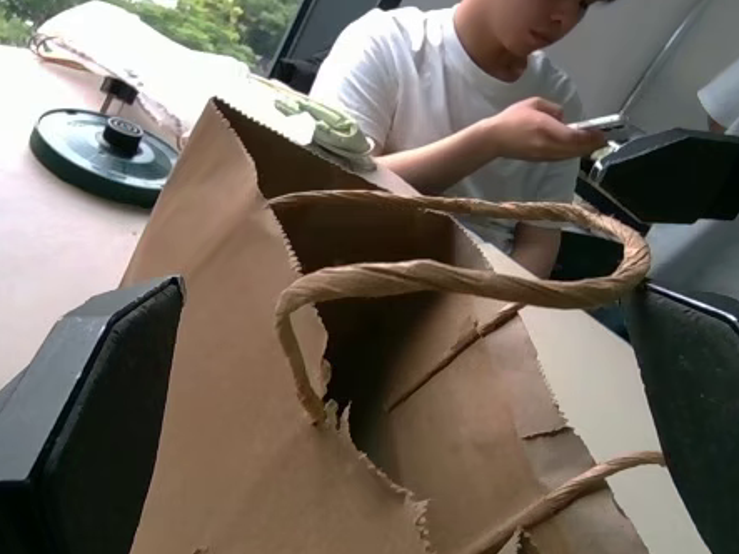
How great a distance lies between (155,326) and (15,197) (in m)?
0.37

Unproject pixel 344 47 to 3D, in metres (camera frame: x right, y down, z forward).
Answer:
(-0.039, -0.352, 1.005)

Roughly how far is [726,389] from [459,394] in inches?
4.67

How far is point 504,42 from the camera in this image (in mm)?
952

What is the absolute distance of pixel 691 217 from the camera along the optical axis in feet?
0.65

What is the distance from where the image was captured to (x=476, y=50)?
3.259ft

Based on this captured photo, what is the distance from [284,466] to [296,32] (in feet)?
3.81

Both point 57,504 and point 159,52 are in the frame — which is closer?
point 57,504

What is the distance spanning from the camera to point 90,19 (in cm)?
61.4

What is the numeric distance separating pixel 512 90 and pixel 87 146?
723 mm

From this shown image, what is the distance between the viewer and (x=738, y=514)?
0.08m

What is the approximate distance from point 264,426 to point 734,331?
0.09 metres

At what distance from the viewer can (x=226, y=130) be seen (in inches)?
8.17

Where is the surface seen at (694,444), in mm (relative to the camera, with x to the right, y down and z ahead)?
(42, 22, 86)

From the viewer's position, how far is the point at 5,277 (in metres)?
0.33

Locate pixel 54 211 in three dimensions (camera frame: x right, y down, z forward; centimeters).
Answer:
(-19.9, -4.1, 40.7)

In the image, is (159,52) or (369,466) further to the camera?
(159,52)

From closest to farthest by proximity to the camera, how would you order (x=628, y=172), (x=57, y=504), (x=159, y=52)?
1. (x=57, y=504)
2. (x=628, y=172)
3. (x=159, y=52)

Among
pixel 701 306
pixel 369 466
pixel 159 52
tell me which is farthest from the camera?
pixel 159 52

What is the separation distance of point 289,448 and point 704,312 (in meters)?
0.08

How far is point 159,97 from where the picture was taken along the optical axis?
1.855 ft

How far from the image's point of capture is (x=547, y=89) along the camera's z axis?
1047 millimetres
